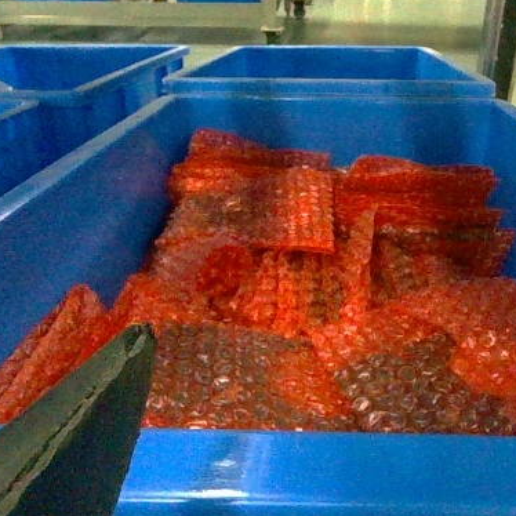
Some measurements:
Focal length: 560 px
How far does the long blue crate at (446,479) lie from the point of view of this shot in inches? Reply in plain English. The scene depth at the long blue crate at (446,479) is 5.0 inches.
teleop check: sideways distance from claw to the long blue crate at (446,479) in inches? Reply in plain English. The left-right offset of the long blue crate at (446,479) with respect to the end effector is 0.8 inches right.
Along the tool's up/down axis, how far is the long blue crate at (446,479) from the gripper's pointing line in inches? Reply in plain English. In the tool frame, the long blue crate at (446,479)'s up/down displacement from the approach line is 1.8 inches down.
